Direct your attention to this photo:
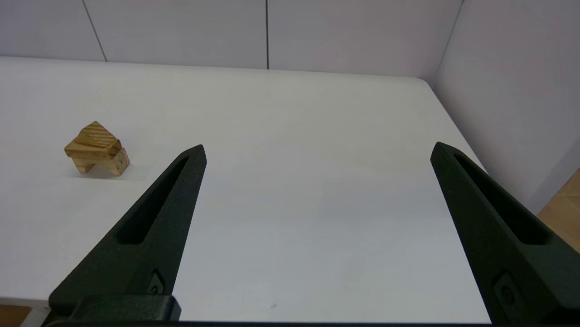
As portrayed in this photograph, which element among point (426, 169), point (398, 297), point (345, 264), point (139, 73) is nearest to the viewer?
point (398, 297)

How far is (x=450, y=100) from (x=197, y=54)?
0.563 meters

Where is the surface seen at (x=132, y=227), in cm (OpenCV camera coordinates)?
(-4.4, 1.7, 8.0)

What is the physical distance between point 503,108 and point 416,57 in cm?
26.0

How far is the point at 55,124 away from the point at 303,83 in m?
0.459

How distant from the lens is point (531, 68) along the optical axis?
38.3cm

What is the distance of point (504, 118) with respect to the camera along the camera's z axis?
1.400 ft

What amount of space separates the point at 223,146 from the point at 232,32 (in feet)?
1.068

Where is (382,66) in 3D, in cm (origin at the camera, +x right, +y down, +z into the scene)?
(20.6, -22.3, 65.8)

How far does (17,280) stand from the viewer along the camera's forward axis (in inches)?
10.90

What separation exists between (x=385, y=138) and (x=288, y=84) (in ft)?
0.832

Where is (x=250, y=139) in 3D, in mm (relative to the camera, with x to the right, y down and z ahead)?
(-63, -41, 462)

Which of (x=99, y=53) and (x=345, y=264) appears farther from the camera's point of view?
(x=99, y=53)

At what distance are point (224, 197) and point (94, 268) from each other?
30.1 centimetres

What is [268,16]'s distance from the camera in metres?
0.611

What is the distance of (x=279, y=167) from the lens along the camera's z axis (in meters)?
0.409

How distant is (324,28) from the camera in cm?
61.7

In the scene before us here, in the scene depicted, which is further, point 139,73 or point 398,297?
point 139,73

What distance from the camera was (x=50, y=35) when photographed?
0.681m

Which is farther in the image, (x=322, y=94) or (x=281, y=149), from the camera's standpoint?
(x=322, y=94)

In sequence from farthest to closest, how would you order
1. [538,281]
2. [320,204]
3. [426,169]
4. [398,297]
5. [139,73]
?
[139,73], [426,169], [320,204], [398,297], [538,281]

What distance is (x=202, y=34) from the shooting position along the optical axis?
646 millimetres

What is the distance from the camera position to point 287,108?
0.541 m
